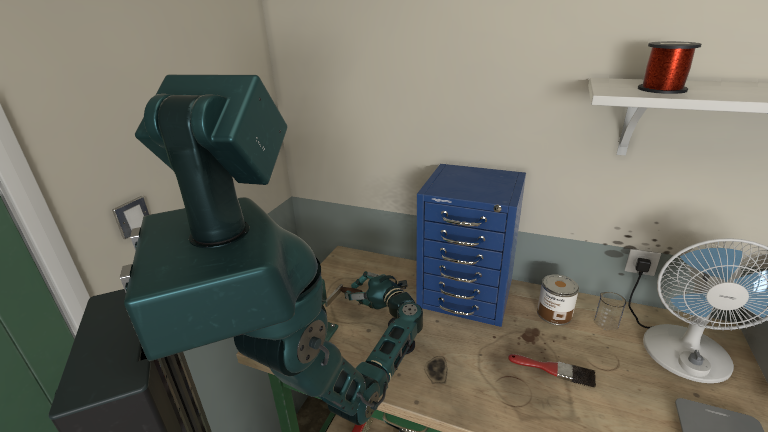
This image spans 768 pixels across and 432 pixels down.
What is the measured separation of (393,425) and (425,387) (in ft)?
0.451

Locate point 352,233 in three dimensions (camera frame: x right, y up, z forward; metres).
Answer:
(-0.130, -0.072, 1.694)

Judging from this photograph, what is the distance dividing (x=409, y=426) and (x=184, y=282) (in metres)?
0.947

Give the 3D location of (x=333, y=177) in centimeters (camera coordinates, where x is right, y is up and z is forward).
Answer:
(-19.8, 15.1, 160.4)

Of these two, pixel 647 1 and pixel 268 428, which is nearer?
pixel 647 1

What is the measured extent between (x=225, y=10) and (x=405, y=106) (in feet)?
2.048

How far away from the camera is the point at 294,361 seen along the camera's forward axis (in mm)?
546

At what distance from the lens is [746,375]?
1.092 meters

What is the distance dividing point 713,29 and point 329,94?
42.88 inches

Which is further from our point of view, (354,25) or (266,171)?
(354,25)

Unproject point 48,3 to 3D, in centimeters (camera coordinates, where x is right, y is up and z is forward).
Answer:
(-67.5, 42.7, 82.5)

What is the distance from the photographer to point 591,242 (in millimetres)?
1330

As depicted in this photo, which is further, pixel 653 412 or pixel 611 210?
pixel 611 210

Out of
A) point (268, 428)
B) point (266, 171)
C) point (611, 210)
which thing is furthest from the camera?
point (268, 428)

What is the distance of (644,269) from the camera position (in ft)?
4.165

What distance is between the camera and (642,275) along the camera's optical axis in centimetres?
131.5

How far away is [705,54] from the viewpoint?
1.012 meters

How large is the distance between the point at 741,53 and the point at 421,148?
0.859 meters

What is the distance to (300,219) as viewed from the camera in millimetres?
1769

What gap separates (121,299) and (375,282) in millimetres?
666

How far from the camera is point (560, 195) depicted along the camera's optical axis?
1300 mm

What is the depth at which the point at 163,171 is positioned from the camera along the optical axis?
1131mm

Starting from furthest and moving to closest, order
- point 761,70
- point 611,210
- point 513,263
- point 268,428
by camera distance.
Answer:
point 268,428
point 513,263
point 611,210
point 761,70
